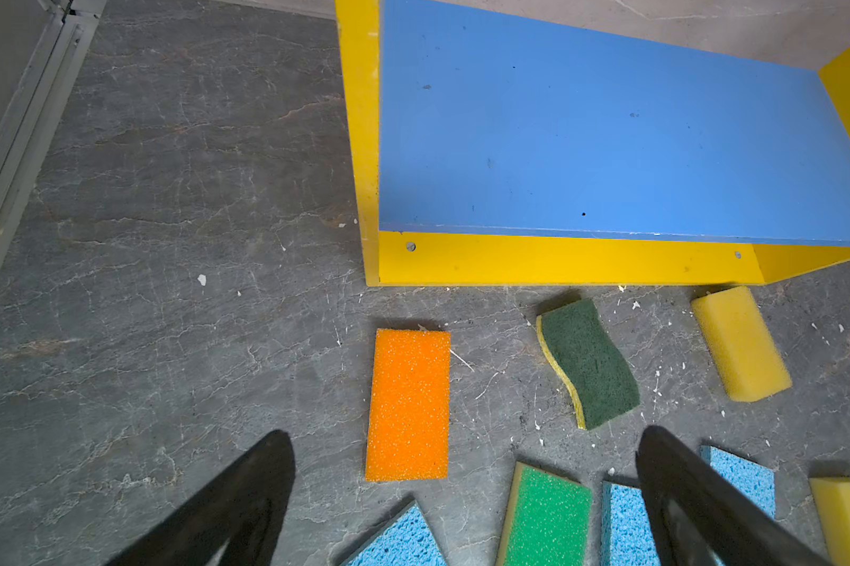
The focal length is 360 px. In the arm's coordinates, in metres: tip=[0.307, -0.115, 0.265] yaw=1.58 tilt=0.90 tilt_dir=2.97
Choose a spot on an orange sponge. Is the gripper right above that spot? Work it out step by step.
Orange sponge: pixel (409, 407)
Spot straight below the gripper: (407, 430)
Error right in the picture ≈ 0.001 m
Error up in the picture ≈ 0.017 m
Picture right, in the arm's axes = (cos(yaw), sin(yaw)) = (cos(1.58), sin(1.58)) = (-0.009, 1.000)
Picture up, in the arm's axes = (-sin(yaw), cos(yaw)) = (-1.000, -0.009)
Move = error right × picture right + error up × picture up = 0.001 × (-0.009, 1.000) + 0.017 × (-1.000, -0.009) = (-0.017, 0.001) m
New position = tip + move = (0.307, -0.115) + (-0.017, 0.001) = (0.290, -0.114) m
Distance to move = √((-0.017)² + 0.001²) = 0.017 m
Lined up (within 0.02 m)? 0.017 < 0.02, so yes
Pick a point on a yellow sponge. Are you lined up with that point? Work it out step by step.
Yellow sponge: pixel (748, 361)
Spot straight below the gripper: (407, 430)
Error right in the picture ≈ 0.372 m
Error up in the picture ≈ 0.061 m
Picture right, in the arm's axes = (cos(yaw), sin(yaw)) = (cos(1.58), sin(1.58)) = (-0.009, 1.000)
Picture up, in the arm's axes = (-sin(yaw), cos(yaw)) = (-1.000, -0.009)
Move = error right × picture right + error up × picture up = 0.372 × (-0.009, 1.000) + 0.061 × (-1.000, -0.009) = (-0.064, 0.371) m
New position = tip + move = (0.307, -0.115) + (-0.064, 0.371) = (0.243, 0.256) m
Distance to move = √((-0.064)² + 0.371²) = 0.376 m
Lined up (within 0.02 m)? 0.376 ≥ 0.02, so no
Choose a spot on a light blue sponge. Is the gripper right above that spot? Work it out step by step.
Light blue sponge: pixel (748, 475)
Spot straight below the gripper: (407, 430)
Error right in the picture ≈ 0.350 m
Error up in the picture ≈ -0.043 m
Picture right, in the arm's axes = (cos(yaw), sin(yaw)) = (cos(1.58), sin(1.58)) = (-0.009, 1.000)
Picture up, in the arm's axes = (-sin(yaw), cos(yaw)) = (-1.000, -0.009)
Move = error right × picture right + error up × picture up = 0.350 × (-0.009, 1.000) + (-0.043) × (-1.000, -0.009) = (0.040, 0.350) m
New position = tip + move = (0.307, -0.115) + (0.040, 0.350) = (0.347, 0.235) m
Distance to move = √(0.040² + 0.350²) = 0.352 m
Lined up (within 0.02 m)? 0.352 ≥ 0.02, so no
